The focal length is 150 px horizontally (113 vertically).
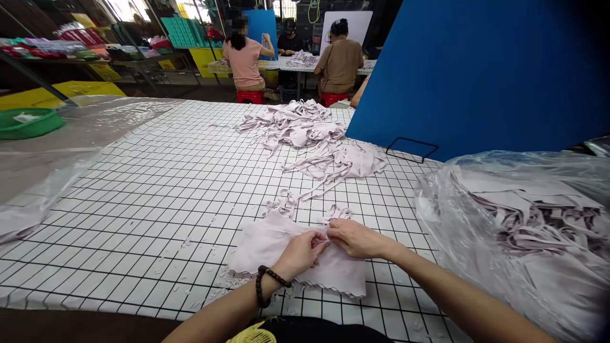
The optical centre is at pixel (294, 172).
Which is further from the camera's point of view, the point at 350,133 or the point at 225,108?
the point at 225,108

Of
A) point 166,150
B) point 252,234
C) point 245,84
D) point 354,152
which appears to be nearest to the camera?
point 252,234

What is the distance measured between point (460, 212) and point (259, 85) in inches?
91.16

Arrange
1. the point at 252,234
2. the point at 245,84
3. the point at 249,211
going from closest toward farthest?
the point at 252,234 → the point at 249,211 → the point at 245,84

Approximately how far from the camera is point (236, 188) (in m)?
0.502

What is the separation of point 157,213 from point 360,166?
26.79 inches

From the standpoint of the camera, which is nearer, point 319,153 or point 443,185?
point 443,185

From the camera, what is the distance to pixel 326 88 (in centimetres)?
178.0

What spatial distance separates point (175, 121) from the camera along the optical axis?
82.6 cm

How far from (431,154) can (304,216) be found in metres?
0.636

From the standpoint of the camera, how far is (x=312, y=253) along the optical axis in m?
0.314

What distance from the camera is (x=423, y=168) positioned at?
599mm

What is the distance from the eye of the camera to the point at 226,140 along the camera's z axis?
28.09 inches

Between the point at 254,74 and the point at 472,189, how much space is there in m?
2.248

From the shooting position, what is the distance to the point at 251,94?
1.926 metres

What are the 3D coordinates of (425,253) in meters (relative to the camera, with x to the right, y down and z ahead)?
(0.320, 0.264, 0.367)

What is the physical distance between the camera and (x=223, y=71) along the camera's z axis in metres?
1.949

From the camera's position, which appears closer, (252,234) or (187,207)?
(252,234)

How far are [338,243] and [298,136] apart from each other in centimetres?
53.6

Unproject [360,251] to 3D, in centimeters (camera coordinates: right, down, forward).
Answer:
(12.3, 20.0, 28.4)

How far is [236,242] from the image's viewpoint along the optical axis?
37.5 centimetres

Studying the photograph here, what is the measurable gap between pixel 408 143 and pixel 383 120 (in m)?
0.183

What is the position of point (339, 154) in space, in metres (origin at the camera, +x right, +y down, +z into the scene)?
(0.179, -0.099, 0.614)
